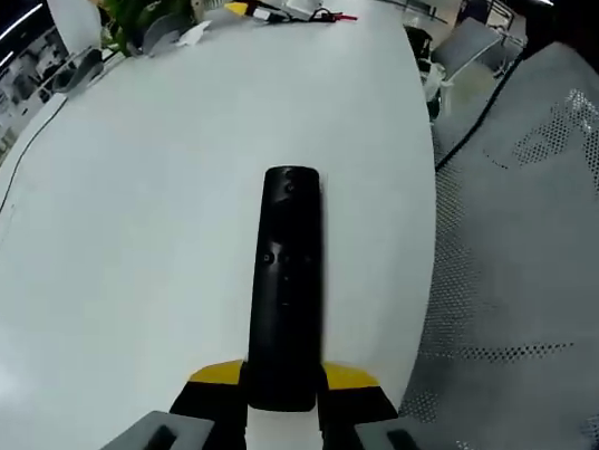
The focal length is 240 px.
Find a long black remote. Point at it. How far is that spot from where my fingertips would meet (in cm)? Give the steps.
Where the fingertips would meet: at (280, 335), depth ~ 12.4 cm
Long black remote: at (281, 371), depth ~ 10.0 cm
Forward = object depth - fingertip depth = 10.0 - 12.4 = -2.4 cm
Right of the fingertips ~ 0.1 cm
Down from the fingertips ~ 0.9 cm
Straight-line distance = sqrt(forward**2 + right**2 + down**2) = sqrt((-2.4)**2 + 0.1**2 + 0.9**2) = 2.6 cm
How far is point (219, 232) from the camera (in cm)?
15.5
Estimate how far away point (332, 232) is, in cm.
15.2
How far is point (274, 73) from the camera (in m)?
0.233
